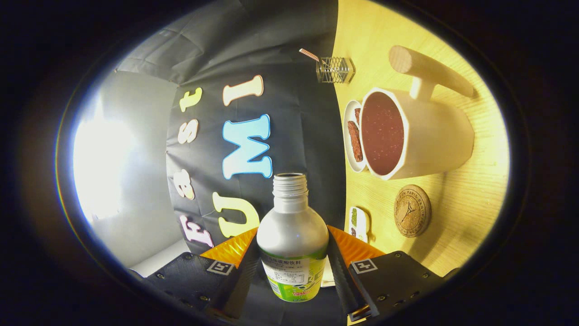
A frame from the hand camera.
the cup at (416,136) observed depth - 66 mm.
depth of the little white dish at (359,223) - 340 mm.
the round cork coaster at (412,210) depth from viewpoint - 152 mm.
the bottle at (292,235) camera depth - 98 mm.
